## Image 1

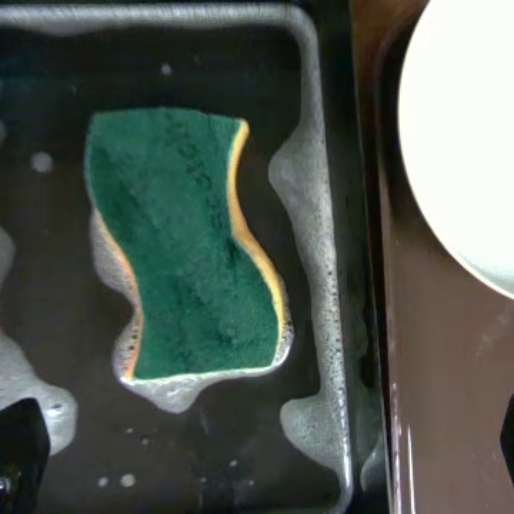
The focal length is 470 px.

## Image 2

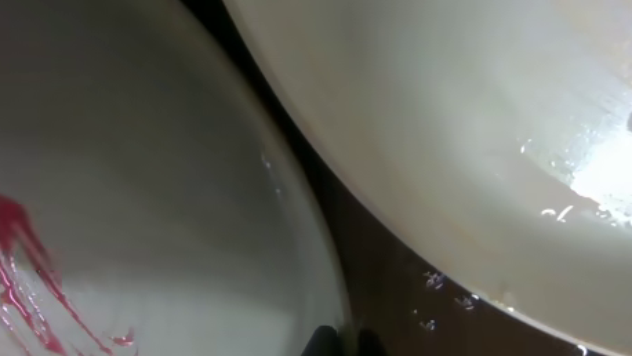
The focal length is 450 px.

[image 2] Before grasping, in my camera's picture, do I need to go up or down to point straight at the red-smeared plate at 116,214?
up
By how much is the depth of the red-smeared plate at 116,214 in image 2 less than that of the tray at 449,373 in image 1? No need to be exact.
5 in
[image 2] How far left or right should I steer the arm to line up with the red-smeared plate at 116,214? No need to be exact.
left by 2 in
